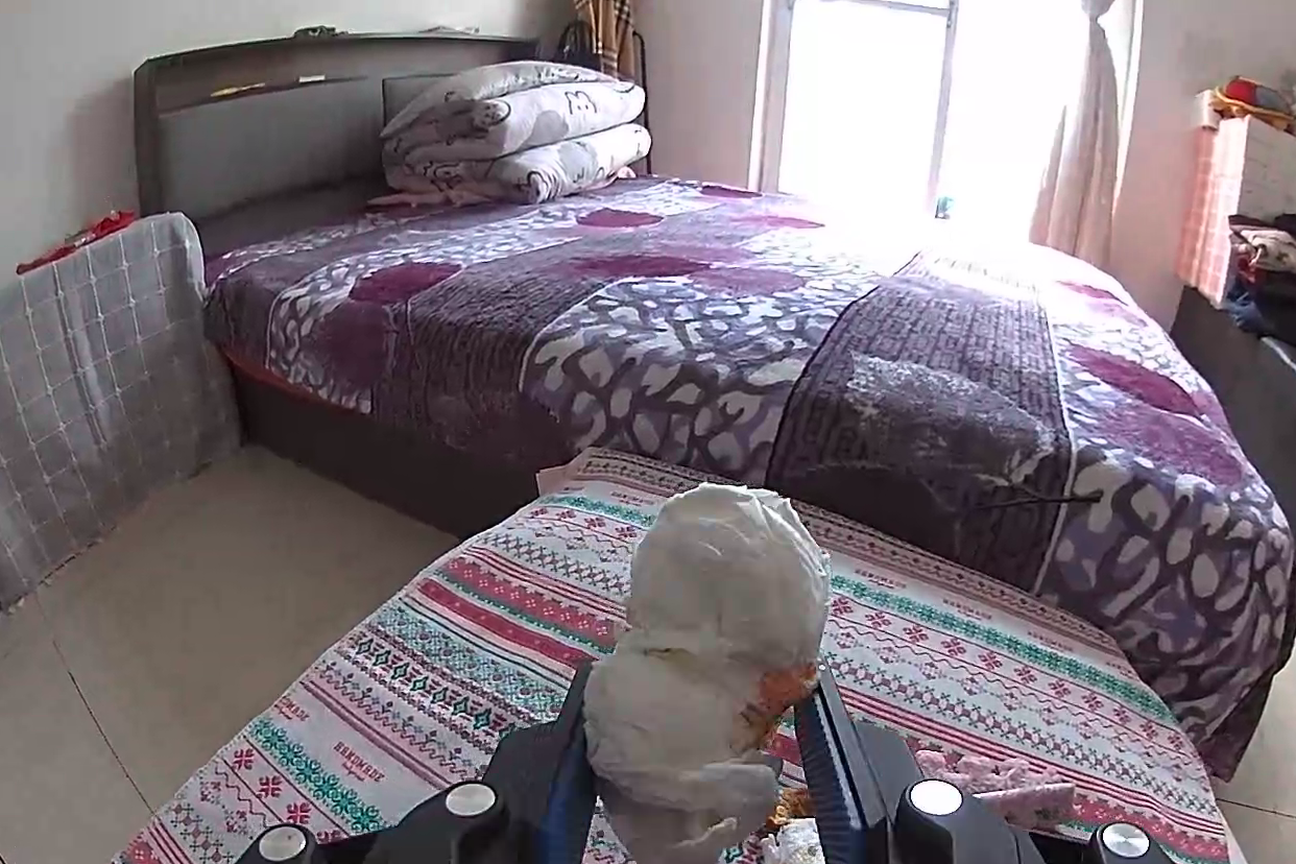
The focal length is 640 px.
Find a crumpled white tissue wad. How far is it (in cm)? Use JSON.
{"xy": [716, 644], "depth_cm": 9.6}
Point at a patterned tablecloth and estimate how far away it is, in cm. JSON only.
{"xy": [465, 644], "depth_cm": 39.9}
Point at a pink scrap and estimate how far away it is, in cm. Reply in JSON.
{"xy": [1008, 780], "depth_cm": 31.3}
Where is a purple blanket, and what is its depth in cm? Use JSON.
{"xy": [820, 352], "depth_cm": 60.8}
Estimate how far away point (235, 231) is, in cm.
115.6
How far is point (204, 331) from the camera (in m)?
0.91
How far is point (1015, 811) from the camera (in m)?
0.30
